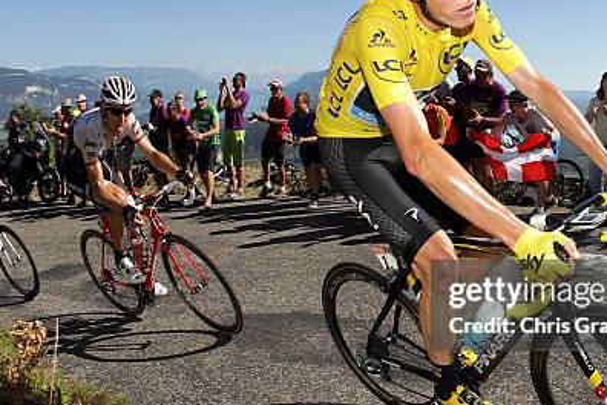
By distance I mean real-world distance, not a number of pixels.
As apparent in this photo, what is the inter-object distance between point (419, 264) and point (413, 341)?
944 millimetres

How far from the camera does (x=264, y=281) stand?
24.7 feet

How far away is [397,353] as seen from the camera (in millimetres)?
4207

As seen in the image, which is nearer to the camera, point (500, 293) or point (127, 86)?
point (500, 293)

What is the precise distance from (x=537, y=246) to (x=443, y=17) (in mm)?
1401

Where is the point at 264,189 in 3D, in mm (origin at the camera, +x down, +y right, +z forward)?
(-295, -864, 14272)

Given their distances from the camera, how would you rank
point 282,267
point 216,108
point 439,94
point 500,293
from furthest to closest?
point 216,108 > point 439,94 > point 282,267 > point 500,293

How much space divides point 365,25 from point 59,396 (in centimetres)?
288

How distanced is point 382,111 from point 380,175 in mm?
615

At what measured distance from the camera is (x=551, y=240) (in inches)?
96.1

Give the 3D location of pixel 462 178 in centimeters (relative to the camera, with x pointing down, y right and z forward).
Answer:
(-11, 73, 286)

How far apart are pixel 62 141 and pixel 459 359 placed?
15692 millimetres

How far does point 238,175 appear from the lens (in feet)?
46.7

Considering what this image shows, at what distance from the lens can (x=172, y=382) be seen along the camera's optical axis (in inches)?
194

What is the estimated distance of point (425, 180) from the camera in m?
2.97

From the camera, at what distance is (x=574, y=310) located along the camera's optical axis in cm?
305

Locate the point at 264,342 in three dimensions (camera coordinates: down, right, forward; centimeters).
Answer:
(123, -34, 559)

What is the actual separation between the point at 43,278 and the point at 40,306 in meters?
1.33

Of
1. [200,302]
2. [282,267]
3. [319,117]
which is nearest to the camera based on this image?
[319,117]

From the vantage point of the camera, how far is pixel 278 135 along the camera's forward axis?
13824 mm

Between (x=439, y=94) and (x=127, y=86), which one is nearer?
(x=127, y=86)

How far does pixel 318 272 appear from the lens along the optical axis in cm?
773

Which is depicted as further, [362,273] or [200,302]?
[200,302]
